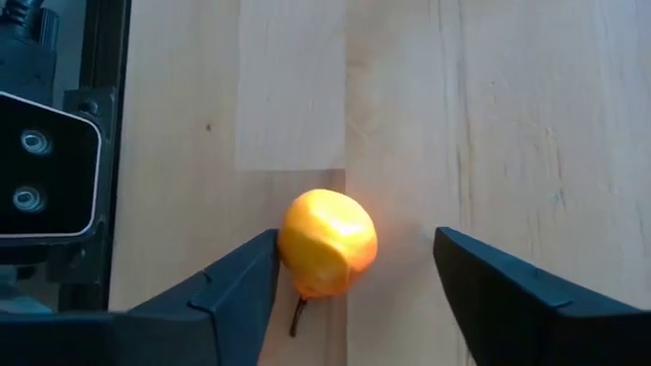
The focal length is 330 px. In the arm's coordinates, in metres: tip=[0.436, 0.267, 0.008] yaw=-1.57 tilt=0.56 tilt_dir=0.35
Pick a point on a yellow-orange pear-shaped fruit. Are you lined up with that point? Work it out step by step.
Yellow-orange pear-shaped fruit: at (327, 234)
Going straight down, the gripper lands at: (363, 238)
Offset right in the image ≈ -0.008 m
Offset up in the image ≈ 0.001 m
Image right, in the arm's axes = (cos(yaw), sin(yaw)) = (cos(-1.57), sin(-1.57)) = (0.001, -1.000)
Image up, in the arm's axes = (-sin(yaw), cos(yaw)) = (1.000, 0.001)
Move = offset right × image right + offset up × image up = -0.008 × (0.001, -1.000) + 0.001 × (1.000, 0.001) = (0.001, 0.008) m
Goal = tip + move = (0.436, 0.267) + (0.001, 0.008) = (0.437, 0.275) m
Length of the move = √(0.001² + 0.008²) = 0.008 m
Lined up (within 0.02 m)? 0.008 < 0.02, so yes
